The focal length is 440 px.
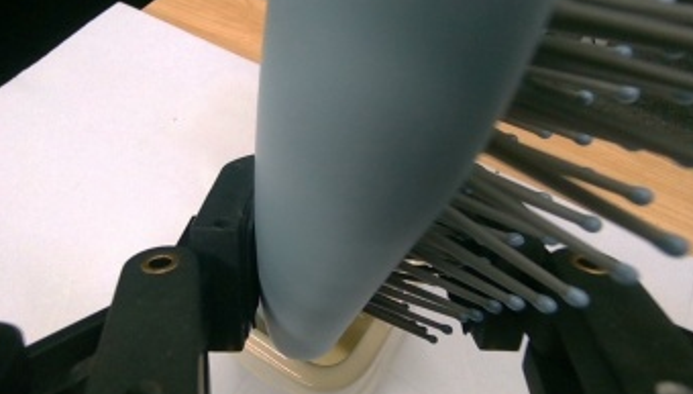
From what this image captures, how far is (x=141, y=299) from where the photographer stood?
0.063 m

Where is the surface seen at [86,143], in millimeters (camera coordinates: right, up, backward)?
(-202, 41, -327)

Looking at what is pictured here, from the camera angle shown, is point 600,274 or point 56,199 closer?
point 600,274

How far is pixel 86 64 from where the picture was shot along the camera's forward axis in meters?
0.376

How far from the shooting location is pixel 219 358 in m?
0.244

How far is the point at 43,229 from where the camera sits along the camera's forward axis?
0.944 feet

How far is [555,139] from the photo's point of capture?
343mm

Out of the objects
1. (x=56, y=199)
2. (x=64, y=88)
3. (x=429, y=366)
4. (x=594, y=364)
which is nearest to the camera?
(x=594, y=364)

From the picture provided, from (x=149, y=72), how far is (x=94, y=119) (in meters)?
0.063

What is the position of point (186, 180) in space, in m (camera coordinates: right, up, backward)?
(-0.114, 0.012, -0.308)

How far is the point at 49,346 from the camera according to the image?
61 millimetres

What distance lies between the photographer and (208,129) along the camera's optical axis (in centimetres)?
33.4

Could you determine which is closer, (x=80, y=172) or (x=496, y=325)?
(x=496, y=325)

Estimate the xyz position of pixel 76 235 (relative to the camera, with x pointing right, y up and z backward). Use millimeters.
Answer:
(-182, -26, -285)

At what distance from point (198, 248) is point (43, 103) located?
36.9 centimetres

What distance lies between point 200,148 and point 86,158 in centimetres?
8.8

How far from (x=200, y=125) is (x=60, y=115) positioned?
4.85 inches

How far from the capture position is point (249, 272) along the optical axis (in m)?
0.081

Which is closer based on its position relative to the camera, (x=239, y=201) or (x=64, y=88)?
(x=239, y=201)

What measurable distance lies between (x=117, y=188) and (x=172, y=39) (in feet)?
0.539

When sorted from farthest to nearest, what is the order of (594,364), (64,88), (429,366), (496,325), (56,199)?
1. (64,88)
2. (56,199)
3. (429,366)
4. (496,325)
5. (594,364)

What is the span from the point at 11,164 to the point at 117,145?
82 mm

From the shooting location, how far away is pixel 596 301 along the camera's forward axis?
0.067 metres
